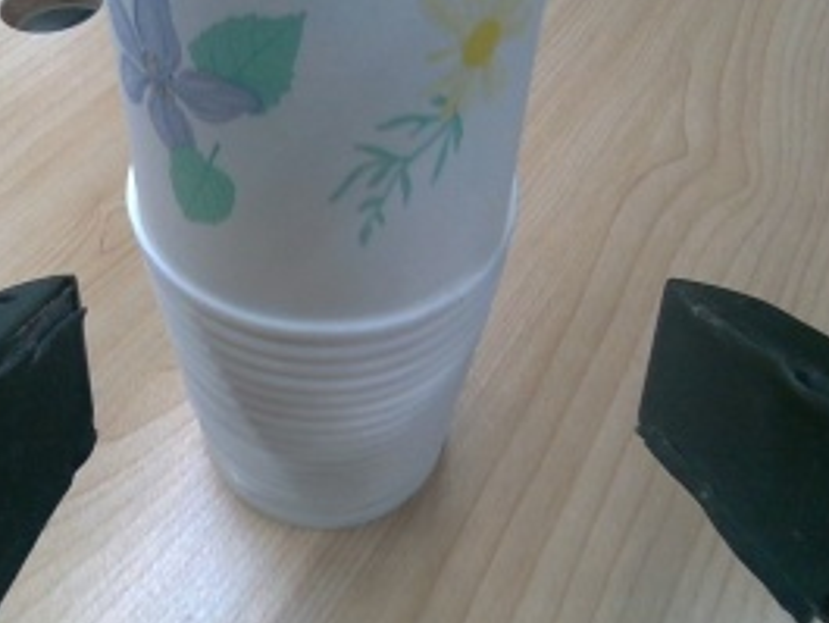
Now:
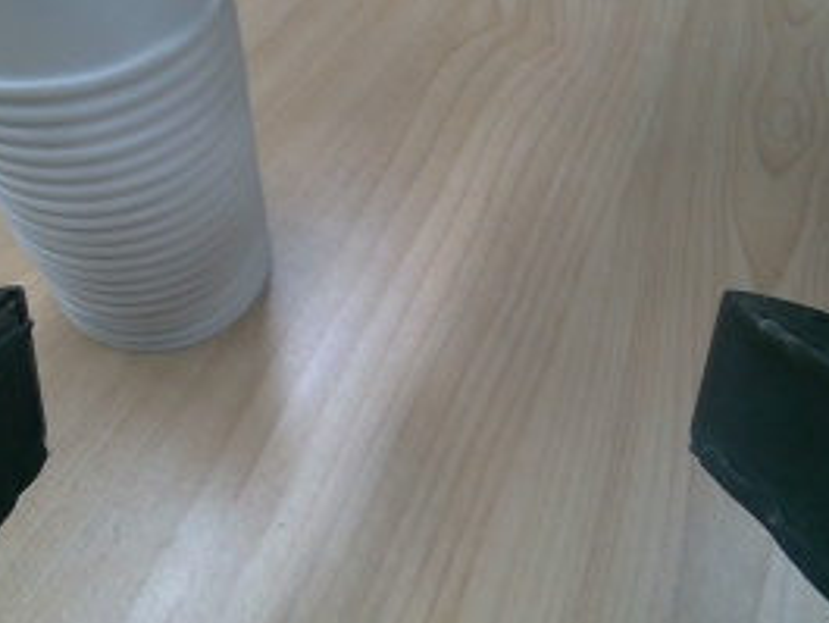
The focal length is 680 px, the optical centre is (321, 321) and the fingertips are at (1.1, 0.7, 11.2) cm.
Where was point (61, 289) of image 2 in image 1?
[224, 457]
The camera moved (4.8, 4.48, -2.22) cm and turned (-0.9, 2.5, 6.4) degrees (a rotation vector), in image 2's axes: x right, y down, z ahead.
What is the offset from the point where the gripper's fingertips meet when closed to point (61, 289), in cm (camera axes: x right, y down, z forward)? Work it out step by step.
In image 1: (224, 457)
Lens distortion: small
Without the rotation = (224, 457) rotated by (0.9, -2.5, -6.4) degrees = (209, 458)
Shift in y = 458 − 289 = 169 px
Pixels from centre = 458 − 321 = 137 px
Depth = (focal length × move down − pixels from centre × move ahead) / shift = (680 × 4.48 − 137 × (-2.22)) / 169 = (3046.4 − (-304.14)) / 169 = 3350.54 / 169 = 19.8 cm
Right of the camera = (x − centre x) × depth / focal length = (61 − 321) × 19.8 / 680 = -7.6 cm
Down from the camera = (y − centre y) × depth / focal length = (289 − 321) × 19.8 / 680 = -0.9 cm
Offset = (right, down, depth) − fingertips = (-7.6, -0.9, 19.8) − (1.1, 0.7, 11.2) = (-8.7, -1.6, 8.6) cm
Between the fingers? no
